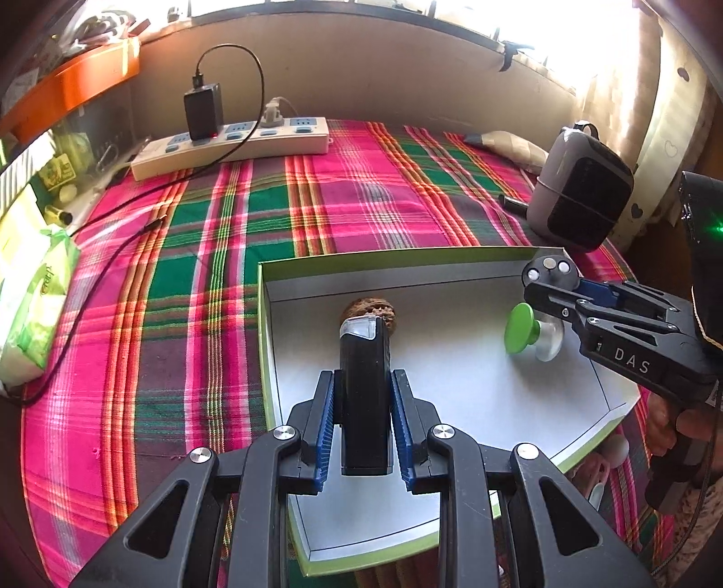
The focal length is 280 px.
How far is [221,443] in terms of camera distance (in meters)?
0.12

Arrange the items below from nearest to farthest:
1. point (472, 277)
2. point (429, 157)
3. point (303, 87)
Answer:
point (472, 277) < point (429, 157) < point (303, 87)

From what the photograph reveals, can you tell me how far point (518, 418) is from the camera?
142 millimetres

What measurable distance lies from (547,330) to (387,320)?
104 millimetres

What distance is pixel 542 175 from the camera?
21.6 cm

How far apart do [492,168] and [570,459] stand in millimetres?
388

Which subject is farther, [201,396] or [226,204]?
[226,204]

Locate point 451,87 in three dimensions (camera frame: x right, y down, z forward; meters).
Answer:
(0.168, -0.413, 0.381)

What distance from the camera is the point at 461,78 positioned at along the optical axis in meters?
0.36

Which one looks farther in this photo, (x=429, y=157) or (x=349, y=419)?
(x=429, y=157)

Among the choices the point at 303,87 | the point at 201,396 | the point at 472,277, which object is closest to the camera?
the point at 201,396

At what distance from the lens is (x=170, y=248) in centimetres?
18.1

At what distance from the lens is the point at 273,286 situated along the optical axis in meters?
0.15

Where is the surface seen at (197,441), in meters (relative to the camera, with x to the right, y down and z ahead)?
(-0.085, 0.069, 0.114)

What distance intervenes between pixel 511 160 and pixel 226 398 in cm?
50.4

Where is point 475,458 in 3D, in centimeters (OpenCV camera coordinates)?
(3.1, 4.1, 6.3)

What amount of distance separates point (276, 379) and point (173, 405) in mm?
63

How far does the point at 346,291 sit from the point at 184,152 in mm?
264

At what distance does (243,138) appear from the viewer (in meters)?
0.25

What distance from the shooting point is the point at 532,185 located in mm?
343

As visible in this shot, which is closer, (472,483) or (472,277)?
(472,483)

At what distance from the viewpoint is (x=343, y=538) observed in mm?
97

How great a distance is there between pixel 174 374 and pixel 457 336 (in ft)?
0.57
